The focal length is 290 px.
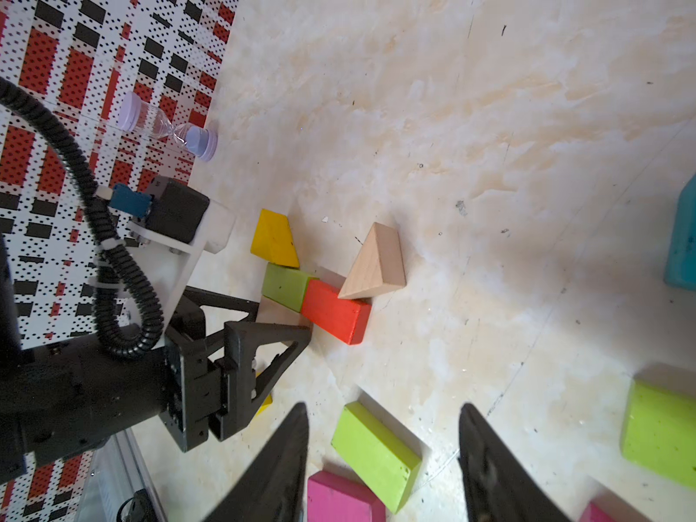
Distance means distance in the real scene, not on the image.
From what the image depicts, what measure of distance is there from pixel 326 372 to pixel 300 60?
1.008ft

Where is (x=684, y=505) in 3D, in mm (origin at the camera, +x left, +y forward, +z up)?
(-139, 108, -94)

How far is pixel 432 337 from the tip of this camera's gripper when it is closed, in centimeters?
10.4

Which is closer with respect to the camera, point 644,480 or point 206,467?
point 644,480

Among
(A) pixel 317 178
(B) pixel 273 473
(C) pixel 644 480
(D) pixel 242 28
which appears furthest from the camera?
(D) pixel 242 28

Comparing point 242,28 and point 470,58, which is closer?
point 470,58

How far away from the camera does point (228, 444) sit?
32.3cm

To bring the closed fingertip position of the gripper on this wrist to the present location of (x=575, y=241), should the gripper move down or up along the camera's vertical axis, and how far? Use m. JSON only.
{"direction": "up", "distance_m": 0.059}

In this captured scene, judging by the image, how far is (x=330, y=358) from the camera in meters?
0.245

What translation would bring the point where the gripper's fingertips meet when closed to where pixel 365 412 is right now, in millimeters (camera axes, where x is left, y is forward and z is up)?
(-3, 116, -52)

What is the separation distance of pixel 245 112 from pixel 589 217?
39.5 centimetres

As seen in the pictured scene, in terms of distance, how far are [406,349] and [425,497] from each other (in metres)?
0.083

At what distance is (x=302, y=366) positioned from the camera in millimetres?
265

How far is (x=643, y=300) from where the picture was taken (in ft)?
0.402

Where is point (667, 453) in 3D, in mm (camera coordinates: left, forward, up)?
(-126, 104, -71)

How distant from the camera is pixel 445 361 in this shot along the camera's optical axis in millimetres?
181

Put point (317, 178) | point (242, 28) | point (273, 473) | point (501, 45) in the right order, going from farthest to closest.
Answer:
1. point (242, 28)
2. point (317, 178)
3. point (501, 45)
4. point (273, 473)

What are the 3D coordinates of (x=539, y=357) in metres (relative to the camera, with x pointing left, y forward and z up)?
(-0.103, 0.148, -0.048)

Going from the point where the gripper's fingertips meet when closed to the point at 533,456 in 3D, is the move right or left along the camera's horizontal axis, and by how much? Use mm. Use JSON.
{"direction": "right", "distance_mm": 86}

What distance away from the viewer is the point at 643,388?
11.1cm

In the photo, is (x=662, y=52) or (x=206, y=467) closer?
(x=662, y=52)

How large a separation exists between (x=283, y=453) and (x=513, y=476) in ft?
0.185

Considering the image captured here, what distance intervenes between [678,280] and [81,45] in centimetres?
64.5

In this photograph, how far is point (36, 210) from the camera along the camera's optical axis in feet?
1.467

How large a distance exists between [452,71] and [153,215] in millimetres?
213

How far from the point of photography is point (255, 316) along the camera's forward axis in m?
0.297

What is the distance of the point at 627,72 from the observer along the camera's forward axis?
13.5 cm
